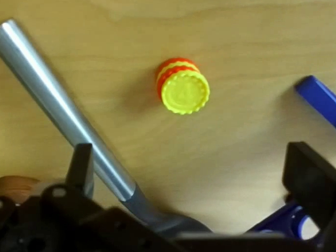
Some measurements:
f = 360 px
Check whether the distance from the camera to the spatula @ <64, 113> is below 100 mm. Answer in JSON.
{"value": false}
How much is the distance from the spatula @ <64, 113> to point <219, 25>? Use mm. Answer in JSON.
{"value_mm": 120}
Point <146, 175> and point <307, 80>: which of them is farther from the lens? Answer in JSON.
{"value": "point <146, 175>"}
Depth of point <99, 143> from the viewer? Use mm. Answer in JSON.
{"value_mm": 262}
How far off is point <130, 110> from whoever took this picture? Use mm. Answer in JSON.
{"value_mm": 274}
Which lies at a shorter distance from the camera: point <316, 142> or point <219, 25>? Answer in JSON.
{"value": "point <219, 25>"}
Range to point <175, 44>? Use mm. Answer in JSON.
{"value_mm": 244}
